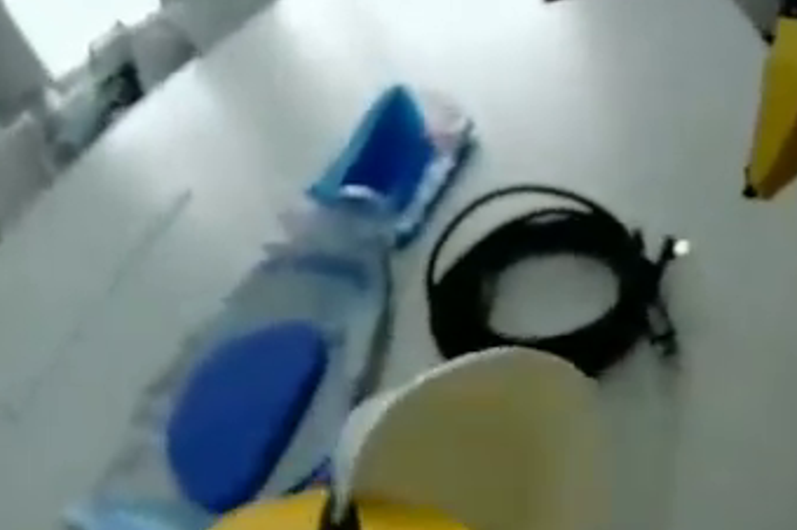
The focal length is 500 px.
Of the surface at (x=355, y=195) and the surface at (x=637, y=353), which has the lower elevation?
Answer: the surface at (x=637, y=353)
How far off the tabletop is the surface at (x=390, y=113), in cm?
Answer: 3.7 centimeters
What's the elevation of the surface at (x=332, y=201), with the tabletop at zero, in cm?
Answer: 3.0 centimeters
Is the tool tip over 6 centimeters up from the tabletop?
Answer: yes
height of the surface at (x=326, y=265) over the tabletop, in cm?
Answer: 1.7 centimeters
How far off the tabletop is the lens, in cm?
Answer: 18.2 centimeters
